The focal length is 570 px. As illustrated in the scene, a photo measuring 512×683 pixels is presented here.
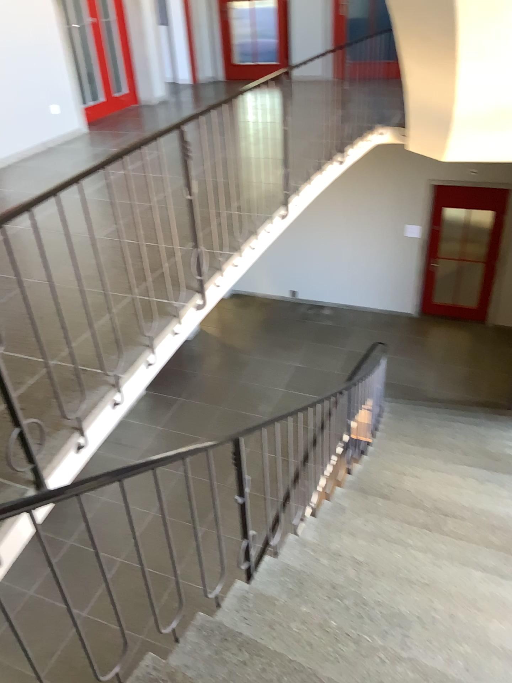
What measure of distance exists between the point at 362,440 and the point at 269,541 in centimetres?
182

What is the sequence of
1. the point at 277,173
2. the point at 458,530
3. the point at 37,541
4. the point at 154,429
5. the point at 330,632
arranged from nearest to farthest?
the point at 37,541 < the point at 330,632 < the point at 154,429 < the point at 458,530 < the point at 277,173

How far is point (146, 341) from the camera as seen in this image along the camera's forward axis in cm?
285

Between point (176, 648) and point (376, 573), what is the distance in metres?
1.23

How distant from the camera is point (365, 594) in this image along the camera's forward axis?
9.00 ft

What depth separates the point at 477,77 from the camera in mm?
3527

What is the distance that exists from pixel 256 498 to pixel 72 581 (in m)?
1.24

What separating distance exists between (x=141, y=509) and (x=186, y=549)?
354mm

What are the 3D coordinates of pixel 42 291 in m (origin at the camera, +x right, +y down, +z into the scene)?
(-1.11, -0.23, 2.98)

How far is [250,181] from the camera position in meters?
3.82

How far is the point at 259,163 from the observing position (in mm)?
3914

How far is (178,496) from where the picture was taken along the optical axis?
6.86 feet

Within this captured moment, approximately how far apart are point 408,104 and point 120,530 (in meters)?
3.60

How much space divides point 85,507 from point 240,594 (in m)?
1.19

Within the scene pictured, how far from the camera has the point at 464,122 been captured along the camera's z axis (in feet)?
13.8

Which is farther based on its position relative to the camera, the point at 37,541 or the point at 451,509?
the point at 451,509

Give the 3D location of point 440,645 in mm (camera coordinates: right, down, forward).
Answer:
(788, 1325, 2418)

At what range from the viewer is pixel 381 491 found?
420 centimetres

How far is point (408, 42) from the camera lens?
3.31 m

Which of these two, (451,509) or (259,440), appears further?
(451,509)

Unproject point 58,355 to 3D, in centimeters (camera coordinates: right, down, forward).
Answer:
(-89, 9, 258)

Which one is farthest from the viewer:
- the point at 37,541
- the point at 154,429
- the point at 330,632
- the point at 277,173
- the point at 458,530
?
the point at 277,173

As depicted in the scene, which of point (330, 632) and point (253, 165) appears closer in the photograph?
point (330, 632)
